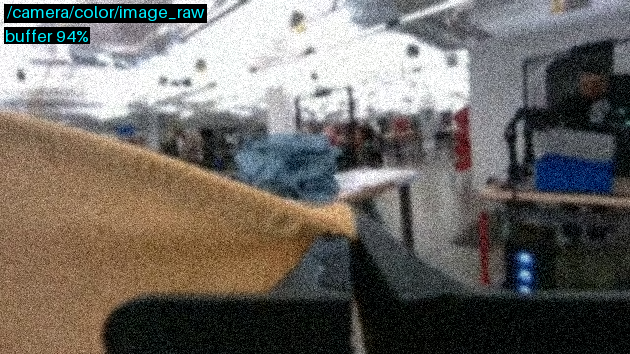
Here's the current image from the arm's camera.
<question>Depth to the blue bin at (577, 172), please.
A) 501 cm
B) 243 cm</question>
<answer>B</answer>
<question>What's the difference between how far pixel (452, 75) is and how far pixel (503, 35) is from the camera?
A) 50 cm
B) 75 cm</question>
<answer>B</answer>
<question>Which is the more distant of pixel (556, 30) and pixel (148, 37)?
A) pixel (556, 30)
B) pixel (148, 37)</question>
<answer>B</answer>
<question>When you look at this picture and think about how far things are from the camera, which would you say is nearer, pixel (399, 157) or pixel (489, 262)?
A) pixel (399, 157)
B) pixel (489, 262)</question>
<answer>B</answer>
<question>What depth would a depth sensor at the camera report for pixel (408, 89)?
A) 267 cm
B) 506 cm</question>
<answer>B</answer>
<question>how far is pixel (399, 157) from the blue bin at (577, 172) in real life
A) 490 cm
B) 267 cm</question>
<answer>B</answer>
